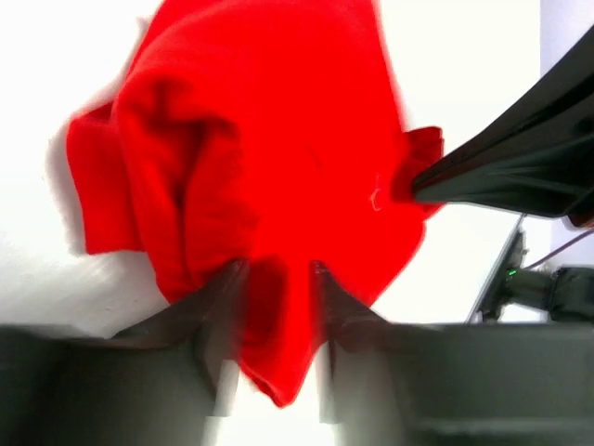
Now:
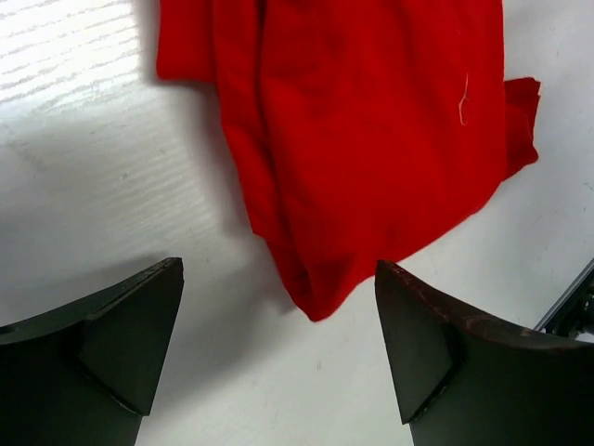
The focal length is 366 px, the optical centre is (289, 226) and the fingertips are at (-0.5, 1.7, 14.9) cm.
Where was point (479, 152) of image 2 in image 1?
[394, 225]
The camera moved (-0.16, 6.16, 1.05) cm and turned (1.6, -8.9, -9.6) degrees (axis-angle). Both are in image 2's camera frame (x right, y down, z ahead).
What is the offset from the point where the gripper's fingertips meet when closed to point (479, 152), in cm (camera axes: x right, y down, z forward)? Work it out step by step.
Same point in image 1: (394, 225)
Lens distortion: small
With the camera's turn undone = (394, 225) rotated by (-1.6, 8.9, 9.6) degrees = (457, 259)
Disparity in y = 259 - 152 = 107 px
Pixels from centre = 259 - 226 = 33 px
Depth = (focal length * move down - pixels from centre * move ahead) / disparity = (366 * 6.16 - 33 * 1.05) / 107 = (2254.56 - 34.65) / 107 = 2219.91 / 107 = 20.7 cm
Right of the camera = (x - centre x) * depth / focal length = (479 - 289) * 20.7 / 366 = 10.7 cm
Down from the camera = (y - centre y) * depth / focal length = (152 - 226) * 20.7 / 366 = -4.2 cm
Offset = (right, down, depth) - fingertips = (10.7, -4.2, 20.7) - (-0.5, 1.7, 14.9) = (11.2, -5.9, 5.8) cm
Between the fingers? no
